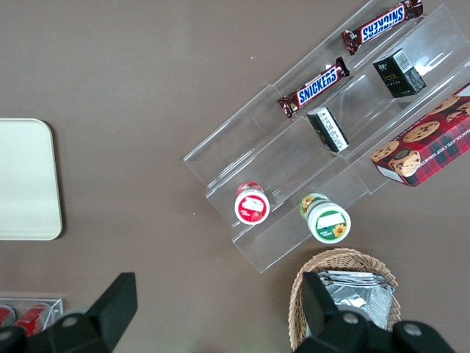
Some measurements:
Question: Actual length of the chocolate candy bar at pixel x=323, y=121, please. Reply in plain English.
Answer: I make the chocolate candy bar at pixel x=323, y=121 about 3 in.

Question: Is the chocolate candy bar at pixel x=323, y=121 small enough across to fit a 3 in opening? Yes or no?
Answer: yes

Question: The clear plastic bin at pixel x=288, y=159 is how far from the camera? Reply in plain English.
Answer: Looks like 24 in.

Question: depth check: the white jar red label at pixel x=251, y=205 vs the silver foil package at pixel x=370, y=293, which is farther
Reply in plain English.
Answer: The silver foil package, it's more distant.

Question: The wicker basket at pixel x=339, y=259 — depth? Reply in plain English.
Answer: I'd say 25 in.

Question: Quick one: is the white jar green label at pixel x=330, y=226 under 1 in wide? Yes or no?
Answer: no

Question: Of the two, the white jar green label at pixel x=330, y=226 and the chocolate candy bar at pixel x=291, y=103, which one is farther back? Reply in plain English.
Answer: Looks like the chocolate candy bar.

